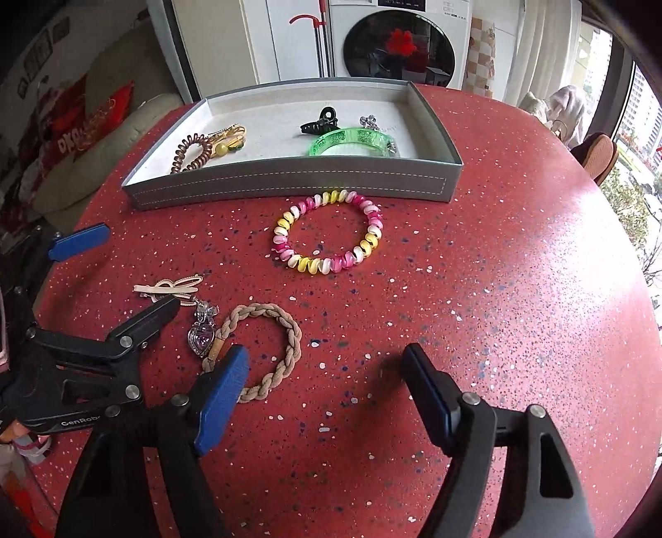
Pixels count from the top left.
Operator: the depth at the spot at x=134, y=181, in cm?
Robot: Roughly 18.5 cm.
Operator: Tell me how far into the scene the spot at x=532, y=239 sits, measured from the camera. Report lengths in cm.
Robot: I'd estimate 15.1 cm.
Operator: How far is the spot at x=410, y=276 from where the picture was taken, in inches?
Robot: Looks like 5.7 in.
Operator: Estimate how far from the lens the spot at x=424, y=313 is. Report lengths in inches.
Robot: Approximately 5.2 in.
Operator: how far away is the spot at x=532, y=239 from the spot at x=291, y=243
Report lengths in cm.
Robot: approx 18.8 cm
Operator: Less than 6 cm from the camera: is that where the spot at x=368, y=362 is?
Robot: nope
